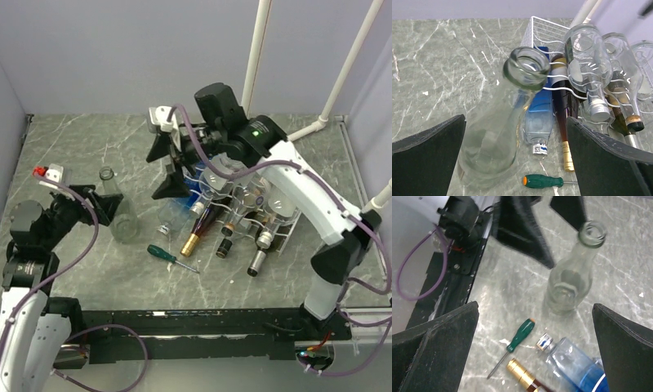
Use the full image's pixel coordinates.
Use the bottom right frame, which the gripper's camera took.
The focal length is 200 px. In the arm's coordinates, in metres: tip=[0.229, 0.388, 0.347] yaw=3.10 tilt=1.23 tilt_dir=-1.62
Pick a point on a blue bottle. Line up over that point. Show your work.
Blue bottle: pixel (581, 362)
Spot straight below the gripper: (536, 340)
Error right in the picture ≈ 0.093 m
Error up in the picture ≈ -0.048 m
Picture right, in the arm's axes = (cos(yaw), sin(yaw)) = (cos(3.10), sin(3.10)) = (-0.999, 0.042)
Picture up, in the arm's axes = (-sin(yaw), cos(yaw)) = (-0.042, -0.999)
Move = error right · picture right + error up · picture up = 0.093 · (-0.999, 0.042) + (-0.048) · (-0.042, -0.999) = (-0.091, 0.052) m
Target = tip + move = (0.229, 0.388) + (-0.091, 0.052) = (0.138, 0.440) m
Distance to move = √((-0.091)² + 0.052²) = 0.105 m
Lined up before the move (within 0.02 m)? 0.105 ≥ 0.02, so no
